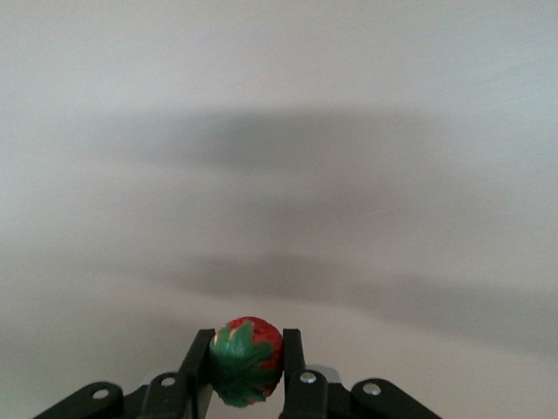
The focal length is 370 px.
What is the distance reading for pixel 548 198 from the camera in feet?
0.610

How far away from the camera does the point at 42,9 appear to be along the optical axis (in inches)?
9.89

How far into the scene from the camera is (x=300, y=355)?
13.4 centimetres

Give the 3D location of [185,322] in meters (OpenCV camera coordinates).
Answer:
(-0.072, 0.086, 0.278)

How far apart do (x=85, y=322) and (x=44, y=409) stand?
0.131 m

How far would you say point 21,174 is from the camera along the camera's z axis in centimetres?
29.0

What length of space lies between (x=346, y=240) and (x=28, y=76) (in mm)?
254

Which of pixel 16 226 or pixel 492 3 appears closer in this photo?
pixel 492 3

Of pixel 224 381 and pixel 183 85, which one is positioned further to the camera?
pixel 183 85

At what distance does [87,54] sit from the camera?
0.247m

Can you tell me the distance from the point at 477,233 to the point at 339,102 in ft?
0.340

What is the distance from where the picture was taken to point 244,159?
9.10 inches

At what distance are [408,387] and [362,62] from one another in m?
0.199

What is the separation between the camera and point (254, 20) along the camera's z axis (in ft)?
0.685

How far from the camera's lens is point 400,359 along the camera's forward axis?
0.231 meters

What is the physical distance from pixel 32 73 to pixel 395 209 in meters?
0.268

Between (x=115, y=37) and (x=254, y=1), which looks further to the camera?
(x=115, y=37)

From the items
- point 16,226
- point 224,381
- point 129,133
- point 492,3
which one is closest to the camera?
point 224,381

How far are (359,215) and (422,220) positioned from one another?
0.114 feet

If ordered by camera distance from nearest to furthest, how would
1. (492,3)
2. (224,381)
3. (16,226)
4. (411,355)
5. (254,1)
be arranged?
(224,381) < (492,3) < (254,1) < (411,355) < (16,226)

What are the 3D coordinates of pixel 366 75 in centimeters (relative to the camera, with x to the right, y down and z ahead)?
(4.7, -7.1, 19.8)

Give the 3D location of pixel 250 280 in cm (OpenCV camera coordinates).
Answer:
(-1.9, 4.9, 25.1)

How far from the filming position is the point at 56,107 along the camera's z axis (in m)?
0.263
